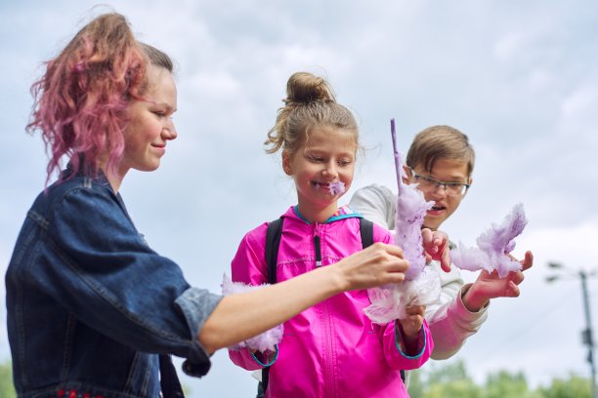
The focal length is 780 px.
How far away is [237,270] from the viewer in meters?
3.65

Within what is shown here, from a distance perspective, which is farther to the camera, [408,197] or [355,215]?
[355,215]

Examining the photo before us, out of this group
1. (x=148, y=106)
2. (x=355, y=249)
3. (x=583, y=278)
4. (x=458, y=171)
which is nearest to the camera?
(x=148, y=106)

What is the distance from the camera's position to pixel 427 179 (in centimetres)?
463

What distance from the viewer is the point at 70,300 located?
241cm

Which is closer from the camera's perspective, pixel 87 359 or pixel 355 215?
pixel 87 359

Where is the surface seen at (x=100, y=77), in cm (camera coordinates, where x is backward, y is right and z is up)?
(-262, -67, 41)

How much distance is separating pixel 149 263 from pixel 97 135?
487mm

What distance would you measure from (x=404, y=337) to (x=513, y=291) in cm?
60

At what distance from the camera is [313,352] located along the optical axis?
3336 mm

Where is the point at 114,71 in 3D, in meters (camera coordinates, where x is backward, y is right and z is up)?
(-2.64, -0.62, 0.43)

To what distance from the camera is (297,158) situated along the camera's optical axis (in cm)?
372

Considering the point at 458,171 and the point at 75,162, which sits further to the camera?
the point at 458,171

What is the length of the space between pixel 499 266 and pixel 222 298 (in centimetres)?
149

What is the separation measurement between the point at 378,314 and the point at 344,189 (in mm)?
725

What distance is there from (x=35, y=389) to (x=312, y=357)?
1242 mm

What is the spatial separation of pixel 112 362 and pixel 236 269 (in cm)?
123

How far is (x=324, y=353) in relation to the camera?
333 cm

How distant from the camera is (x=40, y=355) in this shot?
97.1 inches

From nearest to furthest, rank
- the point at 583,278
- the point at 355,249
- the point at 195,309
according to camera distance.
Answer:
the point at 195,309 < the point at 355,249 < the point at 583,278

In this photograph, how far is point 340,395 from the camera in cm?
330

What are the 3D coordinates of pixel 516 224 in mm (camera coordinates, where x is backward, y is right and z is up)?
(-3295, 918, -109)

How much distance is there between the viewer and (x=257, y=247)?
3691 mm
